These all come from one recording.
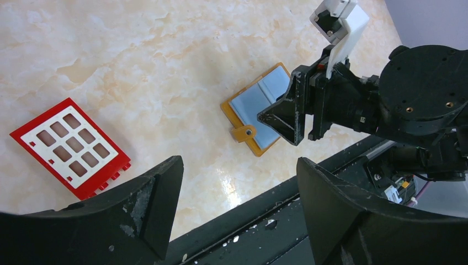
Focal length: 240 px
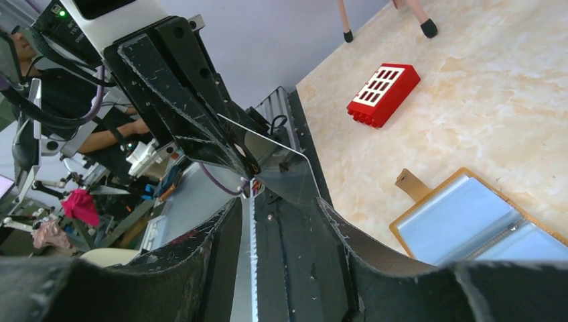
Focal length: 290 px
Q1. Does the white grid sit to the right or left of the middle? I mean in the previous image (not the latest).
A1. left

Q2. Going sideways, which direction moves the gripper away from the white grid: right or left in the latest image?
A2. left

